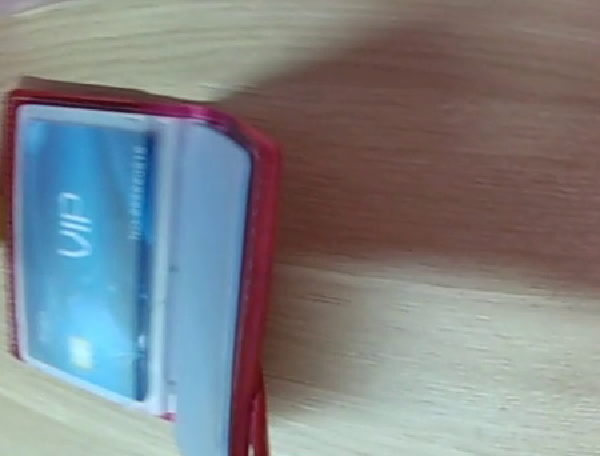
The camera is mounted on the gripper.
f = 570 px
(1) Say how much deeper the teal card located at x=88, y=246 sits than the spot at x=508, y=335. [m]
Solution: The depth gap between the spot at x=508, y=335 and the farther teal card located at x=88, y=246 is 0.028 m.
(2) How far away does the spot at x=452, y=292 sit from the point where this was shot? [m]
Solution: Relative to the camera, the spot at x=452, y=292 sits at a depth of 0.142 m.
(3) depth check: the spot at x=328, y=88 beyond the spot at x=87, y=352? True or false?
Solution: False.
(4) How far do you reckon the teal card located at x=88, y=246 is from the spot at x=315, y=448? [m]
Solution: A string stretched from the teal card located at x=88, y=246 to the spot at x=315, y=448 would measure 0.095 m.
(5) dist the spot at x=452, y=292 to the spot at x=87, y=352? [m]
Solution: Taking depth into account, the spot at x=452, y=292 and the spot at x=87, y=352 are 0.119 m apart.
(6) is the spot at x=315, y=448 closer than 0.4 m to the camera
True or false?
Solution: True.
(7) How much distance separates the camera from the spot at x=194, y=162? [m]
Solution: By my estimate, the spot at x=194, y=162 is 0.150 m from the camera.
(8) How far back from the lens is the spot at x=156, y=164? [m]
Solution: The distance between the camera and the spot at x=156, y=164 comes out to 0.154 m.
